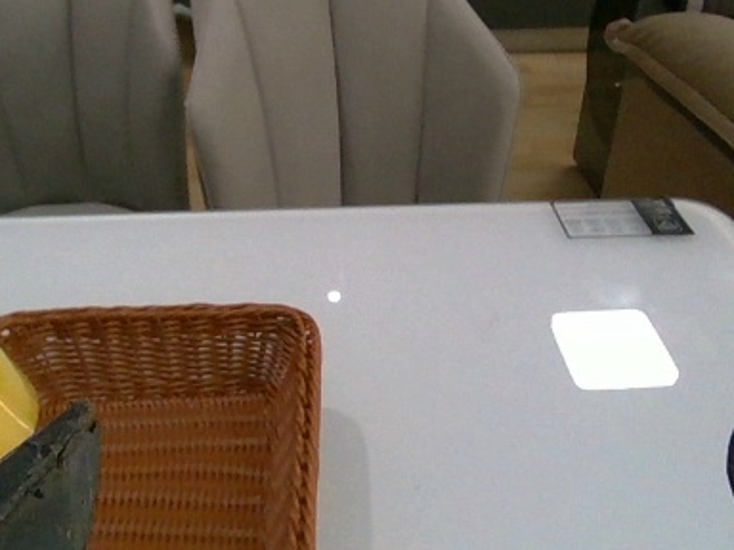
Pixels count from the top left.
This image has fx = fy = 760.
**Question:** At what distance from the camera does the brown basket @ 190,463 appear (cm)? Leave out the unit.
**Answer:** 50.6

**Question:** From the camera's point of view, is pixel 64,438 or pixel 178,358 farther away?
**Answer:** pixel 178,358

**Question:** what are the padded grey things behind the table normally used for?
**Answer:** sitting on

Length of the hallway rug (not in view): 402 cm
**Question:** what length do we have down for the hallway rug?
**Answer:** The hallway rug is listed as 402 cm long.

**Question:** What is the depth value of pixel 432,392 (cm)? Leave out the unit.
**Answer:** 58.9

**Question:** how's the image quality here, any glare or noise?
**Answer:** It's a bit soft and grainy, with bright glare reflecting off the white tabletop.

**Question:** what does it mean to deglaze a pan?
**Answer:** loosening browned bits with liquid

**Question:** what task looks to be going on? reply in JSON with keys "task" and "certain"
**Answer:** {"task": "moving a yellow object into or out of a wicker basket", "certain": false}

